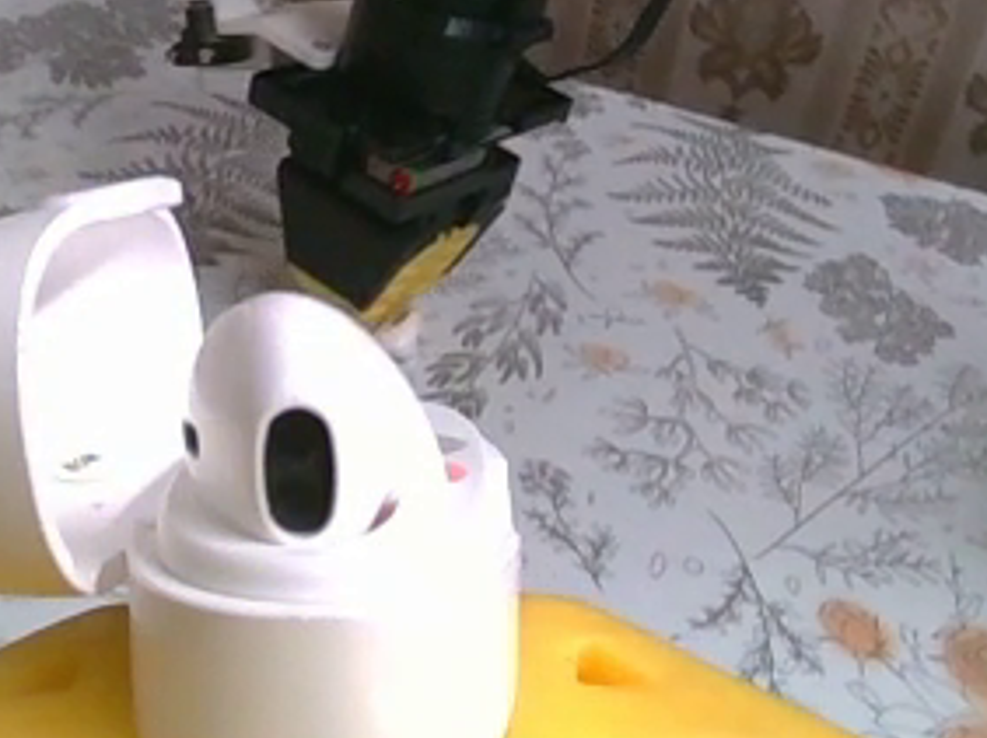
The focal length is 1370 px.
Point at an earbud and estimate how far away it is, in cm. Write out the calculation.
Pixel: (309, 445)
Edges: (224, 313), (362, 532)
Size in the image = √((362 − 224)² + (532 − 313)²) = 259 px
True size ≈ 1.3 cm
Depth = focal length × true size / size in the image = 1370 × 1.3 / 259 = 6.9 cm
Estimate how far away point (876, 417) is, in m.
0.487
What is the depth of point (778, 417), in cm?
48.2
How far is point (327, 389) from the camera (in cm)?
6.7
